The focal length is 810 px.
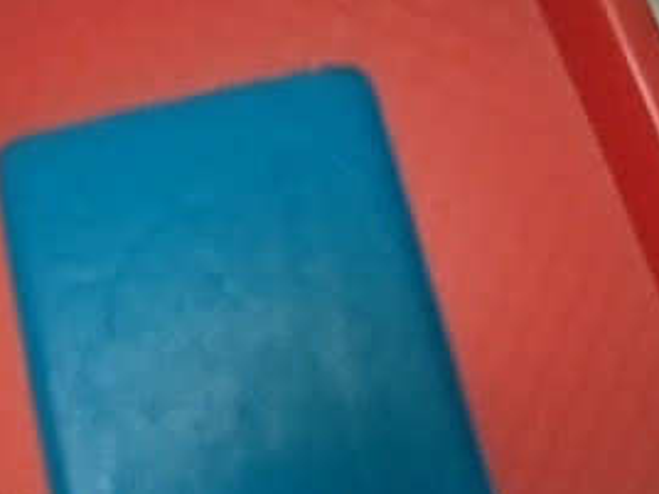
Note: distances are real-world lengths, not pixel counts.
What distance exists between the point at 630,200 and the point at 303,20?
0.088m

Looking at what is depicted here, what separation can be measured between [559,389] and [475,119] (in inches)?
2.64

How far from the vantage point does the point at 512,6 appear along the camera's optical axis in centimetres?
20.2

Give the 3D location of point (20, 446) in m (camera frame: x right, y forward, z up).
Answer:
(-0.073, 0.187, -0.046)

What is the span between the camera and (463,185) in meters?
0.196

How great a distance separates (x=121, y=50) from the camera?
0.657 ft

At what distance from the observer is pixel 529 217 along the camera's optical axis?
0.638 ft

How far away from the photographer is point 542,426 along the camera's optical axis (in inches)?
7.41

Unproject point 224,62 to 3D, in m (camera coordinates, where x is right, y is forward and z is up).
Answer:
(-0.025, 0.200, 0.044)

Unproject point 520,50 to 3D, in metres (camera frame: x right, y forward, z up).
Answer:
(0.045, 0.200, 0.047)

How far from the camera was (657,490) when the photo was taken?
0.611 ft

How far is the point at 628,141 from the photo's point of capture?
0.188 m

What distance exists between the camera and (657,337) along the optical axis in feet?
0.626

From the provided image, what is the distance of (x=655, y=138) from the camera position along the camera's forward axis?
18.1 cm

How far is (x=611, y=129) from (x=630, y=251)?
0.095ft
